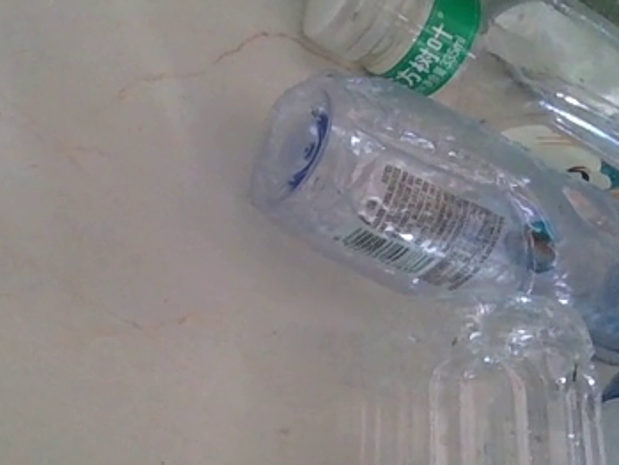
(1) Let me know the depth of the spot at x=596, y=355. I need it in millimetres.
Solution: Approximately 252 millimetres.
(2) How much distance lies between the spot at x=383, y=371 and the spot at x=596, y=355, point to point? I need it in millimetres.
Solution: Approximately 84 millimetres.
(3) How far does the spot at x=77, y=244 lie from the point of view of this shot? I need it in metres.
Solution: Approximately 0.172 metres.
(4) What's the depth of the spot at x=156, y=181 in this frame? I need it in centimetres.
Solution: Approximately 19.1 centimetres.
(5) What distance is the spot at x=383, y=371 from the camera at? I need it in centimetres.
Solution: Approximately 22.0 centimetres.
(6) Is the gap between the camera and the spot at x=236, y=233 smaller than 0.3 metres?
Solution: Yes.
